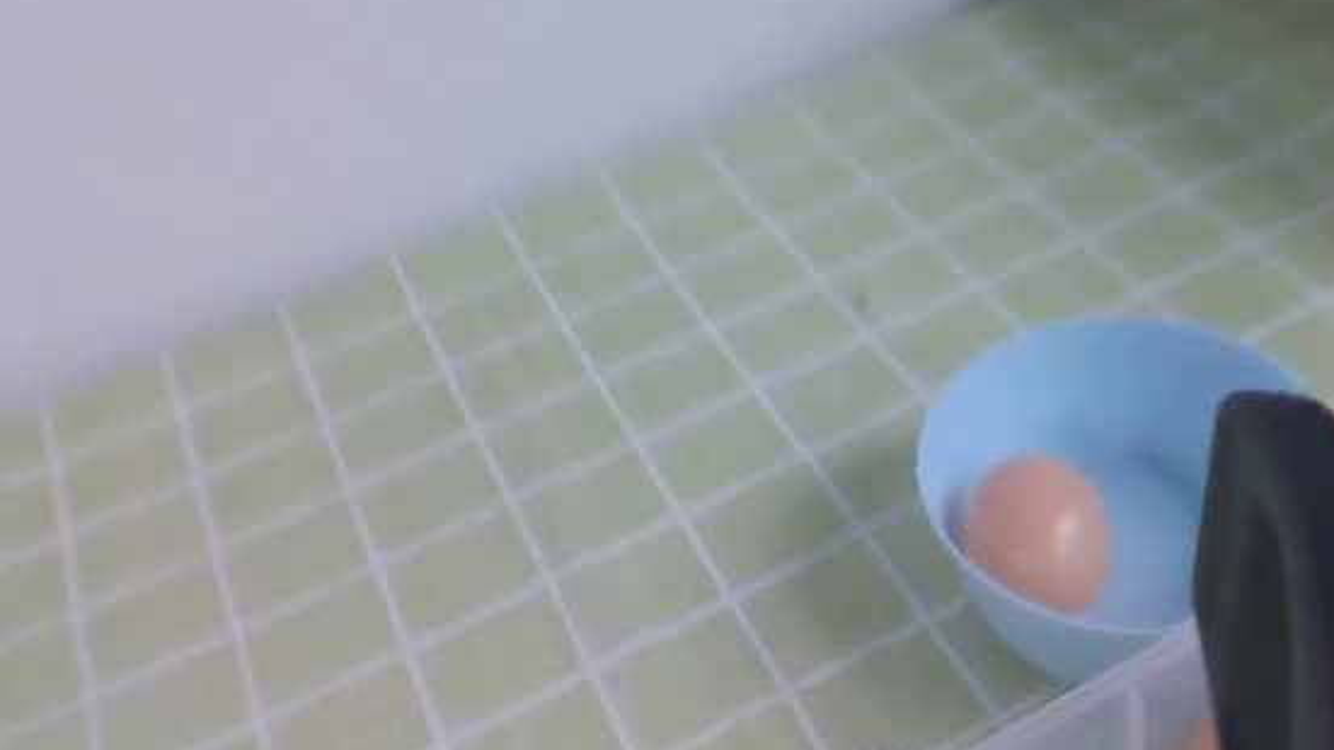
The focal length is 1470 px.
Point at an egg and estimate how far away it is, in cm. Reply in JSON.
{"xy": [1035, 521], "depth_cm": 42.6}
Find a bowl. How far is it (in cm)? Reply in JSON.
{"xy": [1110, 393], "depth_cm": 47.5}
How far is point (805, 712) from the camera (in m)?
0.426
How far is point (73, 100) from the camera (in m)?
0.551
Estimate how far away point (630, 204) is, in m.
0.641
